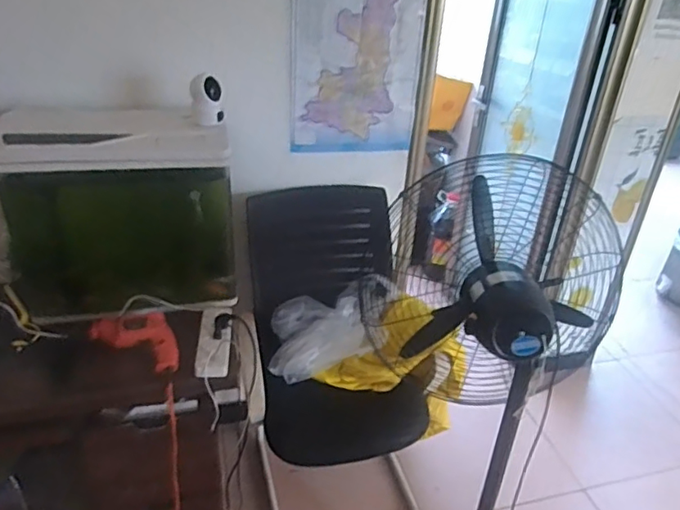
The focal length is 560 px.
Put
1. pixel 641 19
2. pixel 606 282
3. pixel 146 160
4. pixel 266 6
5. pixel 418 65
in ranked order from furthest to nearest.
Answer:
pixel 606 282 → pixel 641 19 → pixel 418 65 → pixel 266 6 → pixel 146 160

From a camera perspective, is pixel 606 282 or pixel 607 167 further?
pixel 606 282

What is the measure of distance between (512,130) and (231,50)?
1.298 metres

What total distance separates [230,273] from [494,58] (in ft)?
5.178

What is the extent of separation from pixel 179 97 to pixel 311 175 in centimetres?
41.9

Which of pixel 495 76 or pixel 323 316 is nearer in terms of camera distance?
pixel 323 316

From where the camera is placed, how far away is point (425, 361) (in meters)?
1.617

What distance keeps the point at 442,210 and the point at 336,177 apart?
127.0 centimetres

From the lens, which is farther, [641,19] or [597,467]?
[597,467]

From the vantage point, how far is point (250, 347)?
1419 millimetres

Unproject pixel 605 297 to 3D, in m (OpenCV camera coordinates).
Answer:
(1.106, 0.177, 2.281)

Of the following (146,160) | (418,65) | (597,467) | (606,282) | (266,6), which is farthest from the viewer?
(606,282)

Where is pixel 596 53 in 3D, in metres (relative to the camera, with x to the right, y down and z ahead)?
(0.868, -0.681, 1.884)

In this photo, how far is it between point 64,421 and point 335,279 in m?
0.831

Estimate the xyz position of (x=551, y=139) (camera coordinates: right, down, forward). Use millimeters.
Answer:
(805, -438, 2116)

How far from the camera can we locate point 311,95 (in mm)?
1555

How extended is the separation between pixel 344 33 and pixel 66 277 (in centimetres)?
92.7

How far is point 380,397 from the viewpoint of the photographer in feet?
5.318

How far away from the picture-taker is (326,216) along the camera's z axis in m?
1.718

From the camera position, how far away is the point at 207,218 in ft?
4.532

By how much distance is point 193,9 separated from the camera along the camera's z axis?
136.9cm

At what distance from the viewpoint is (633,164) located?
6.663 feet

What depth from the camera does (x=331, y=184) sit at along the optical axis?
1.697m
